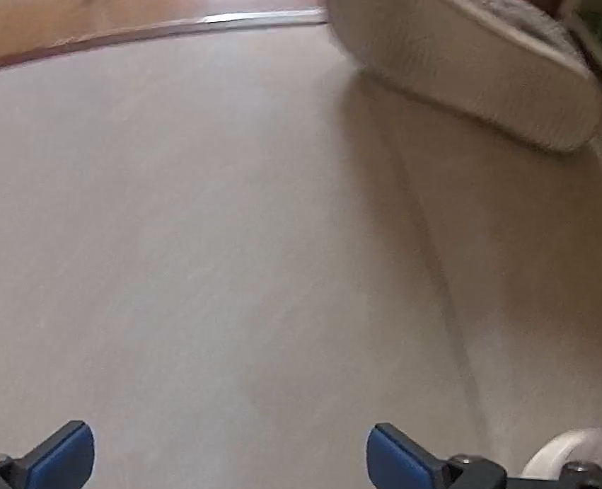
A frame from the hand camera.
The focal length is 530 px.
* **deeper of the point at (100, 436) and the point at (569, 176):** The point at (569, 176).
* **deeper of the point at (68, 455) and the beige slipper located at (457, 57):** The beige slipper located at (457, 57).
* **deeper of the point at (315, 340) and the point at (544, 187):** The point at (544, 187).
